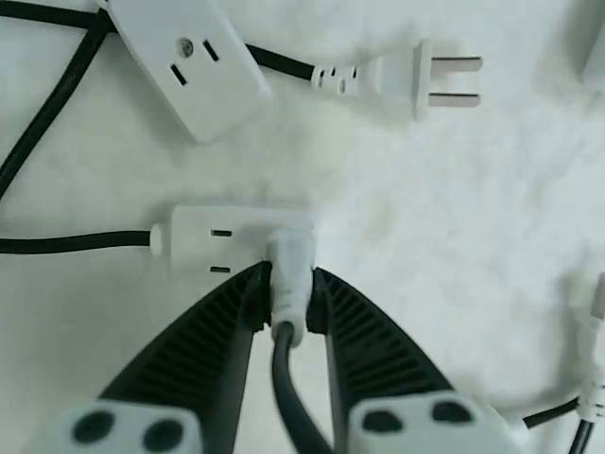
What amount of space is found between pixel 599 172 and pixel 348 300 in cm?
10.3

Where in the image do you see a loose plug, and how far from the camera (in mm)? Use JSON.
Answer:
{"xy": [416, 78], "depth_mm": 136}

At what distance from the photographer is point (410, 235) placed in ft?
0.503

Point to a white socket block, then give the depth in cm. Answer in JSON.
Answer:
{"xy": [204, 249], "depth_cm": 15.6}

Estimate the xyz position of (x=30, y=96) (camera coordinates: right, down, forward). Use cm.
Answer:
(-9.3, -4.3, 15.0)

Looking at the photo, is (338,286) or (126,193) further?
(126,193)

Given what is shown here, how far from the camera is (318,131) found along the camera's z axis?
14.9 centimetres

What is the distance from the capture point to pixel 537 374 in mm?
160

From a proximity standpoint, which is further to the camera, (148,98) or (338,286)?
(148,98)

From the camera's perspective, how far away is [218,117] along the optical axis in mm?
130

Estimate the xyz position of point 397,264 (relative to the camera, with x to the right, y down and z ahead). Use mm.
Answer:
(36, 16, 155)

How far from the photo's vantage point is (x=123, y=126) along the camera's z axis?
0.494 feet

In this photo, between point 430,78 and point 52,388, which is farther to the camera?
point 52,388

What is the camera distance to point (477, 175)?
14.9 cm

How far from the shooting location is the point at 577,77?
143mm

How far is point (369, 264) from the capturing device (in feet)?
0.510

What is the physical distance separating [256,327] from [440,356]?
0.079m

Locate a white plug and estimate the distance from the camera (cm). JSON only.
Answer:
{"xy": [289, 269], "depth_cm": 12.9}

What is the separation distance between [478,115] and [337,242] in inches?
2.54

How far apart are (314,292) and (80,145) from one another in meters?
0.098
